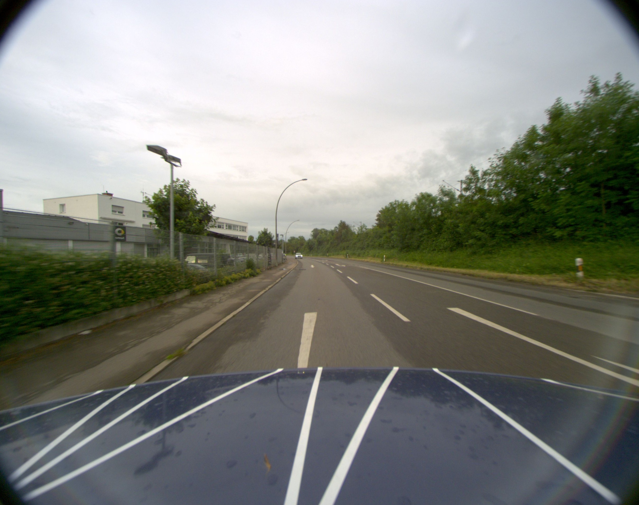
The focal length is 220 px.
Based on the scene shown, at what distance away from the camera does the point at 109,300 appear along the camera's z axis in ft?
15.6

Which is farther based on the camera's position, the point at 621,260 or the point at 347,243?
the point at 347,243

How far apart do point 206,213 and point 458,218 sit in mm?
18369

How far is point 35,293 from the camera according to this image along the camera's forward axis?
345 cm

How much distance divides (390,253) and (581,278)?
2327 centimetres

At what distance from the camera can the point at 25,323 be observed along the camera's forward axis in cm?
336

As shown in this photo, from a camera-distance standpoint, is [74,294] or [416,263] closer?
[74,294]

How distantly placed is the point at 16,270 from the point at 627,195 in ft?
67.0

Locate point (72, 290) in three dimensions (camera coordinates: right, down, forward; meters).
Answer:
(-4.49, 0.64, 4.06)

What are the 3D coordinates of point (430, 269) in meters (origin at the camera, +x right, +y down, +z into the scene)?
(8.25, 1.09, 16.87)

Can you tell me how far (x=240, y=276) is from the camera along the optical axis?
486 inches

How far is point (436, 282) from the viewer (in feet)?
36.1

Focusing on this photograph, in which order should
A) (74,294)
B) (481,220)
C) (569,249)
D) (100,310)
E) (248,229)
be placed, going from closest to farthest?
1. (74,294)
2. (100,310)
3. (569,249)
4. (481,220)
5. (248,229)

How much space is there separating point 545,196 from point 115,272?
18.0m

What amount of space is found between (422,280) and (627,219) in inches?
352

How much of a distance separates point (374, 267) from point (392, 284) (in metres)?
10.9

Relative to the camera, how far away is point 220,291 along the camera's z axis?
9.51m

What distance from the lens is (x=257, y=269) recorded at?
1738 cm

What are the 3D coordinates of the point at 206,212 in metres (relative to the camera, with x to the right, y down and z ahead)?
(-6.11, -2.28, 11.98)

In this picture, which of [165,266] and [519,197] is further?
[519,197]

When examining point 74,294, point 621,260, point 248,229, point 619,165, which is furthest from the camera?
point 248,229

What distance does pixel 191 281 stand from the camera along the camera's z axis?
7.89 m

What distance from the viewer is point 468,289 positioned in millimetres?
8809
